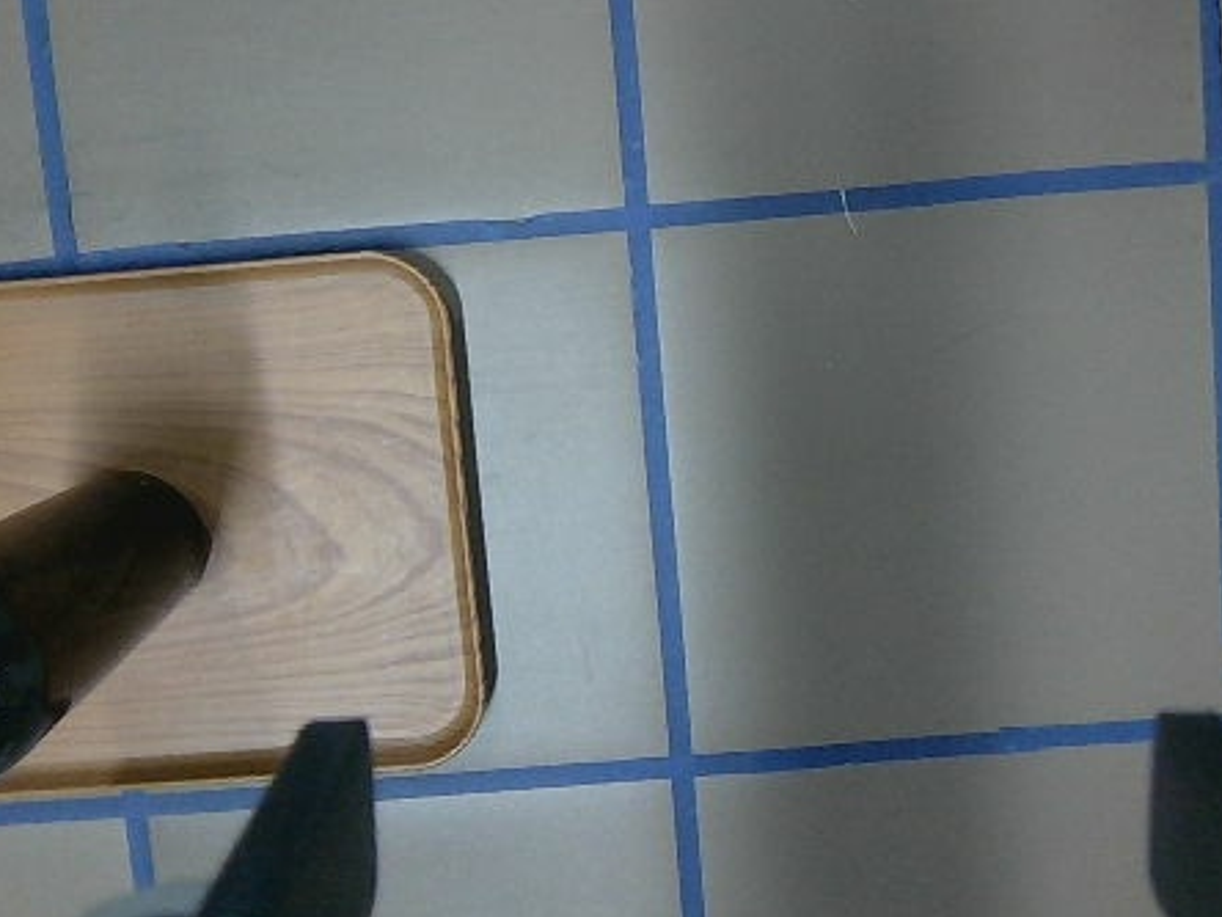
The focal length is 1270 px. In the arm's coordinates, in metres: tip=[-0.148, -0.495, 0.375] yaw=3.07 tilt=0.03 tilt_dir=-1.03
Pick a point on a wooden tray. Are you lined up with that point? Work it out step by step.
Wooden tray: pixel (282, 392)
Where the gripper would land: (699, 349)
Offset right in the picture ~ -0.178 m
Offset up in the picture ~ -0.017 m
Picture right, in the arm's axes = (cos(yaw), sin(yaw)) = (cos(3.07), sin(3.07)) = (-0.997, 0.072)
Picture up, in the arm's axes = (-sin(yaw), cos(yaw)) = (-0.072, -0.997)
Move = offset right * picture right + offset up * picture up = -0.178 * (-0.997, 0.072) + (-0.017) * (-0.072, -0.997) = (0.179, 0.004) m
Goal = tip + move = (-0.148, -0.495) + (0.179, 0.004) = (0.031, -0.491) m
Length of the move = sqrt(0.179**2 + 0.004**2) = 0.179 m
Lined up (within 0.02 m)? 0.179 >= 0.02, so no
